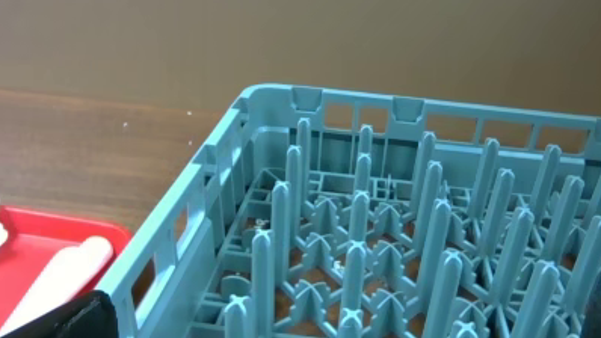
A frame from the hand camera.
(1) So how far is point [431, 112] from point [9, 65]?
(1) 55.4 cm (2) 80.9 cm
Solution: 1
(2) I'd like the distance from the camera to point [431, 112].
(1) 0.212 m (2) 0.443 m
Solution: 2
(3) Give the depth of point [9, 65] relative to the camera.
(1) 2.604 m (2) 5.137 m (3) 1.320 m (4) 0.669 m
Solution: 4
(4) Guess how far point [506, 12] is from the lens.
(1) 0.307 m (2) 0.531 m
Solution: 2
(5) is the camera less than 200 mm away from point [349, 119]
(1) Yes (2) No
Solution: 2
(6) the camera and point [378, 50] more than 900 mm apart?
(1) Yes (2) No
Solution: 2
